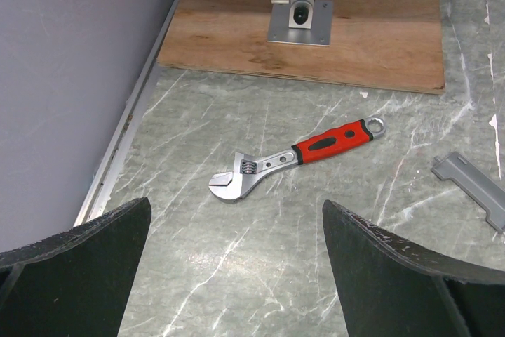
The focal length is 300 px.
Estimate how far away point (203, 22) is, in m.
0.513
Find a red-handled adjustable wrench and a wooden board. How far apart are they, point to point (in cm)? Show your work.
Red-handled adjustable wrench: at (232, 184), depth ≈ 39.9 cm
Wooden board: at (383, 53), depth ≈ 46.1 cm
Offset across the image ≈ 30.2 cm
Depth offset = 46.1 − 39.9 = 6.2 cm
Total distance = √(offset across the image² + depth offset²) = √(30.2² + 6.2²) = 30.8 cm
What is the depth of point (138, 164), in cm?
43.6
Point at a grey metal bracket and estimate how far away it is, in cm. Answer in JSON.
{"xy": [315, 36], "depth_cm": 48.1}
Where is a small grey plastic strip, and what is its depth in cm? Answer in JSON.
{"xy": [453, 168], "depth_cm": 38.8}
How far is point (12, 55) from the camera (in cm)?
31.1
